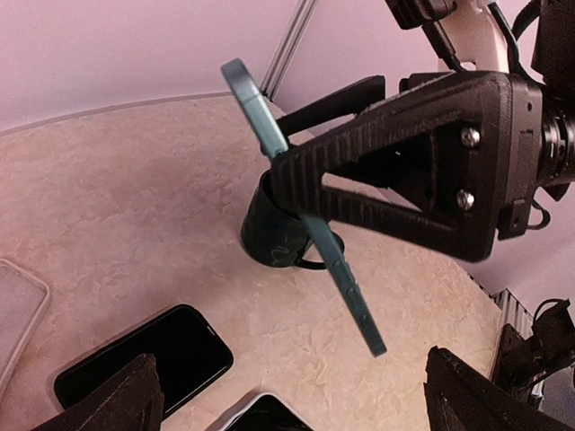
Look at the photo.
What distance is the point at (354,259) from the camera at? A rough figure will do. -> 0.43 metres, roughly.
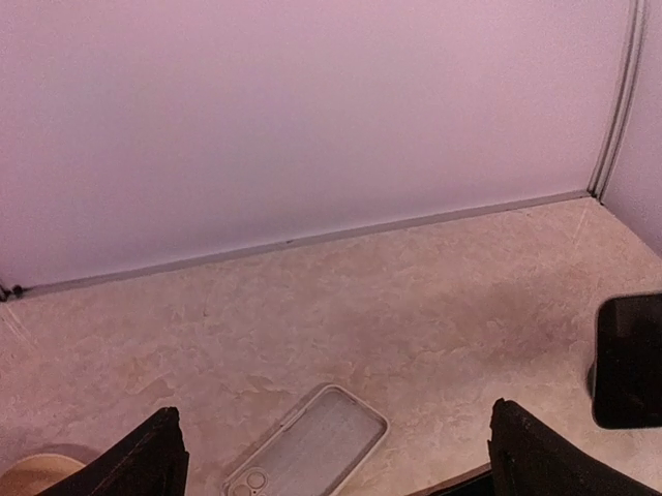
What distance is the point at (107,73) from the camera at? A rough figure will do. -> 0.34 metres, roughly.
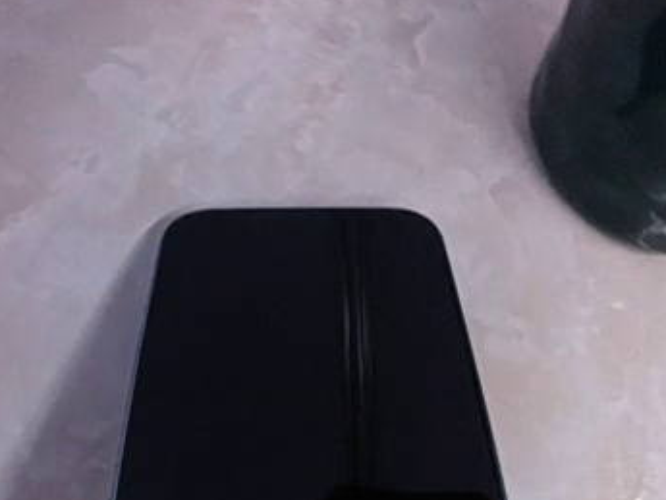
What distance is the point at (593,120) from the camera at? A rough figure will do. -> 0.17 metres, roughly.
